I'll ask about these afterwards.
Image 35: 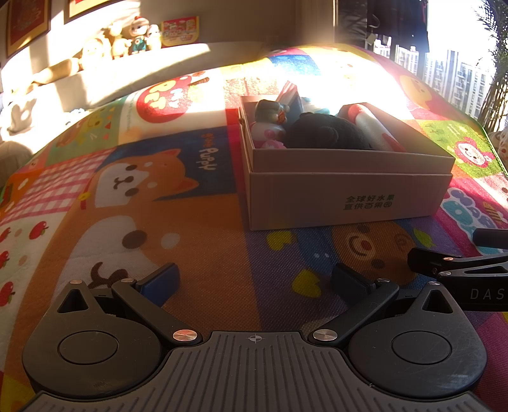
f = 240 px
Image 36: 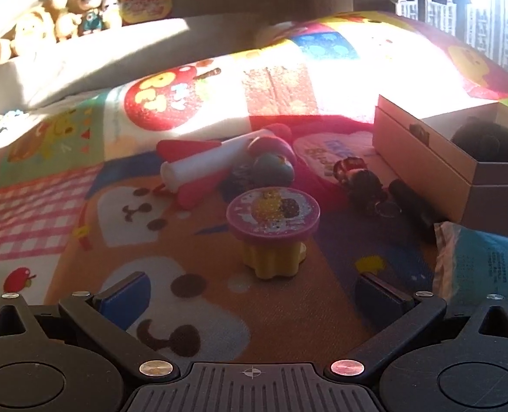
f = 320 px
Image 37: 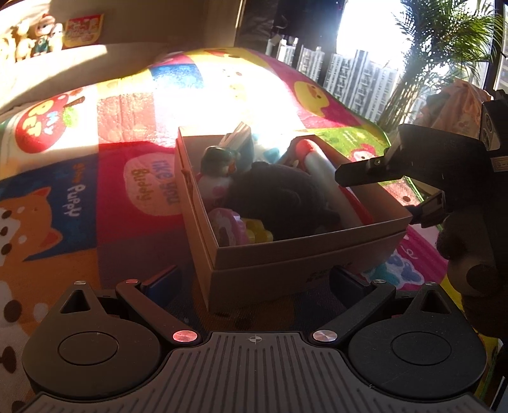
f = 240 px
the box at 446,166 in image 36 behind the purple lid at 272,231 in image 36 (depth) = 1.6 inches.
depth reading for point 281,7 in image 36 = 53.8 inches.
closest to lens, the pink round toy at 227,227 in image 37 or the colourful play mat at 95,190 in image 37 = The pink round toy.
